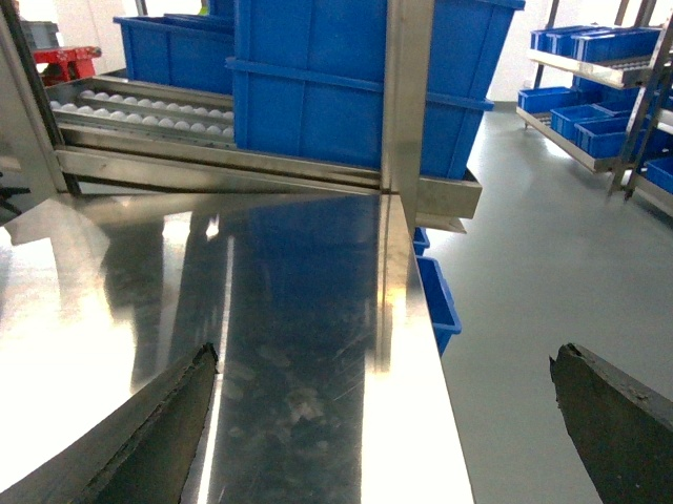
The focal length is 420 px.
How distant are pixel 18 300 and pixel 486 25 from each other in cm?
77.0

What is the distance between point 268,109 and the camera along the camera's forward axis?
0.78 meters

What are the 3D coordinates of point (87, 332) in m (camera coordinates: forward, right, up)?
(0.425, -0.260, -0.072)

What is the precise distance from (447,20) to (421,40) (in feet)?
0.34

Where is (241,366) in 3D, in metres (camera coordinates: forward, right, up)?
(0.386, -0.094, -0.097)

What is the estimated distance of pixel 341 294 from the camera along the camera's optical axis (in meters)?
0.49

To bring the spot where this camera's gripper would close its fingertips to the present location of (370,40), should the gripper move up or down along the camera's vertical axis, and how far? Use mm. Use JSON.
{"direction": "up", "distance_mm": 400}

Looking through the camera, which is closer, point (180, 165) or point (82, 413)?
point (82, 413)

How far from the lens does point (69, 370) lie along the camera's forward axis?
1.247ft

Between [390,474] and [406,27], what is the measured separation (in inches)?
23.40

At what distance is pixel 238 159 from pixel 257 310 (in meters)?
0.41

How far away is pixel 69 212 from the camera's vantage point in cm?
68.8

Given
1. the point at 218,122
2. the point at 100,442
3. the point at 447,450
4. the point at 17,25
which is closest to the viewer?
the point at 100,442

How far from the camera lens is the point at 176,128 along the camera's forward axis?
943 millimetres

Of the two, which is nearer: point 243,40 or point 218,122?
point 243,40

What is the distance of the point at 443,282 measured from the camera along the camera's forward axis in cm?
127.1

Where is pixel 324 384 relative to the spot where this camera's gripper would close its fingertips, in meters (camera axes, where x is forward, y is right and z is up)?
(0.267, -0.026, -0.085)

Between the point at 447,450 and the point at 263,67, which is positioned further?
the point at 263,67

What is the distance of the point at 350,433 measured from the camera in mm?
325

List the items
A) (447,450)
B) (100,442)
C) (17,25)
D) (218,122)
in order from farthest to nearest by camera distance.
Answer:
(218,122), (17,25), (447,450), (100,442)

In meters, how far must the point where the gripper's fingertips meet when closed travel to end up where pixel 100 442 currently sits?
0.06

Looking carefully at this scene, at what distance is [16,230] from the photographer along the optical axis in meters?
0.63

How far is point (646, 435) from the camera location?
0.07 meters

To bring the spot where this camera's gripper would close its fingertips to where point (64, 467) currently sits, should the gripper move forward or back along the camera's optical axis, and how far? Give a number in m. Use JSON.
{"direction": "back", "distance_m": 0.035}

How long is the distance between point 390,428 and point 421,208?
1.851ft

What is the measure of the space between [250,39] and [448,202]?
463 mm

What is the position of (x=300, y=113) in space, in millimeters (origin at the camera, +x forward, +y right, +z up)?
(780, -81, 275)
